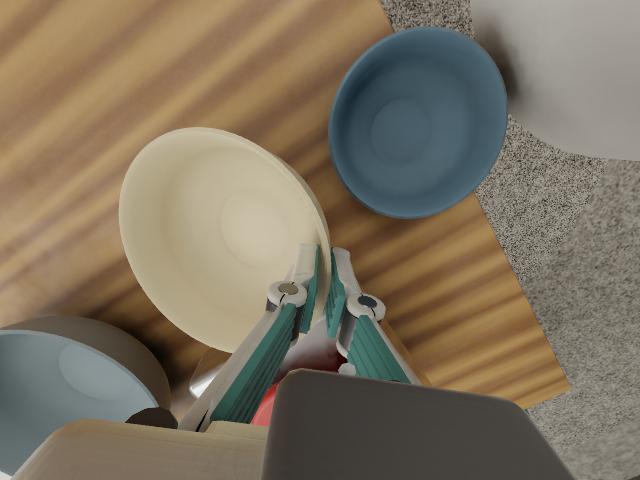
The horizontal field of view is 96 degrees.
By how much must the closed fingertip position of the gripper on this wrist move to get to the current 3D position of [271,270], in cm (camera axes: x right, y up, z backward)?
(-3.7, -0.3, -4.6)

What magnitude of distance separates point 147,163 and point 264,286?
11.0cm

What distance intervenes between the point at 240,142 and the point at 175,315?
5.17 inches

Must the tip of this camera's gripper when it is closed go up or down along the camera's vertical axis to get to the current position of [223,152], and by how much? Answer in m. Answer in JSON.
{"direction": "up", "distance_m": 0.074}

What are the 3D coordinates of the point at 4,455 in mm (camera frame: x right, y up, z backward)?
(-284, -194, -260)

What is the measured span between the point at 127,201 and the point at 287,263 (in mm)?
108

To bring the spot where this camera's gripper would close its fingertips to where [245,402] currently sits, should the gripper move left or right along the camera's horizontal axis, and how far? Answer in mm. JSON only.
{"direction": "left", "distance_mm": 22}

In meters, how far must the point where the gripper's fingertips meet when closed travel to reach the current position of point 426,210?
0.085

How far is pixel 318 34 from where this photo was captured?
196mm

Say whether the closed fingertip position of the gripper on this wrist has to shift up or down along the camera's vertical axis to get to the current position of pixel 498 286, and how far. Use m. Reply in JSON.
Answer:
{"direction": "down", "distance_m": 0.022}

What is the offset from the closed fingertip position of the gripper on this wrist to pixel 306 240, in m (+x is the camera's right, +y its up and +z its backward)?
(-0.010, 0.020, -0.023)

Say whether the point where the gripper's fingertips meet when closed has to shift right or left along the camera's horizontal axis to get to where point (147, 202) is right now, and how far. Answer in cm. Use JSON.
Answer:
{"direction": "left", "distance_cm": 11.3}

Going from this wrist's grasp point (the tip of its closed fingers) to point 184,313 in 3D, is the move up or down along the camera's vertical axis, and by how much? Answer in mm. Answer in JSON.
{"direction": "down", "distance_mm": 31}

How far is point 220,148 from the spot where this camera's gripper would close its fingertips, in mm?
96

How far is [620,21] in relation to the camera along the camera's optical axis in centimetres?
11.3

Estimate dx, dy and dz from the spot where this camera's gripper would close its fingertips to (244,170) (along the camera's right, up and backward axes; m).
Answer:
(-0.050, 0.066, -0.018)

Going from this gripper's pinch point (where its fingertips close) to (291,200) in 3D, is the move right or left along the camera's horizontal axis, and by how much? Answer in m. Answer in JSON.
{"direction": "left", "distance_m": 0.019}

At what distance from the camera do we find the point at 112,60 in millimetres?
200

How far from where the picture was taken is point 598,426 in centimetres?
139.2

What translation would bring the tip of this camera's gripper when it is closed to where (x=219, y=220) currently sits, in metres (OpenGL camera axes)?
(-0.076, 0.035, -0.046)
